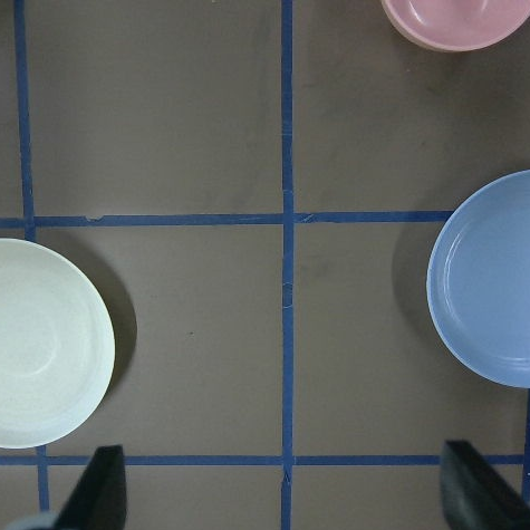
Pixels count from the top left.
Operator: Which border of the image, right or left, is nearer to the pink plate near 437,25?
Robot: Right
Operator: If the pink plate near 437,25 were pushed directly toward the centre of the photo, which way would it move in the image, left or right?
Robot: Left
